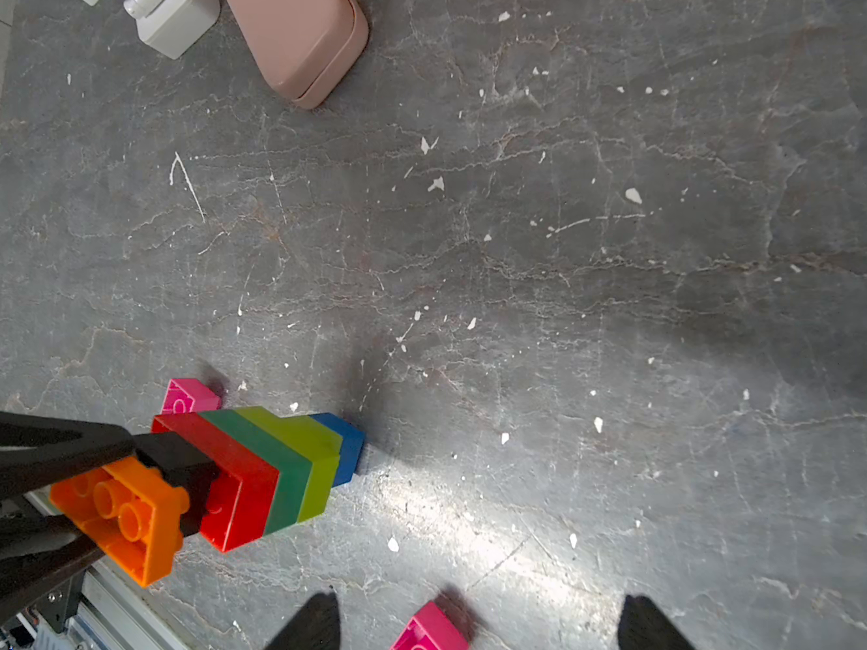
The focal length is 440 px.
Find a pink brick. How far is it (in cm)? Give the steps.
Pixel: (189, 397)
Opposite edges: (165, 396), (214, 394)
Span in pixels = √((214 - 165)² + (396 - 394)²) = 49 px
True span ≈ 3.7 cm
Distance from the camera = focal length × true span / span in pixels = 440 × 3.7 / 49 = 33.2 cm
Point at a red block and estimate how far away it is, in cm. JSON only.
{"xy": [241, 491], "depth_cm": 18.1}
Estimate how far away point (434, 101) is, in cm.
25.6
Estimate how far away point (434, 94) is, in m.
0.256
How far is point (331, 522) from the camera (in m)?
0.284
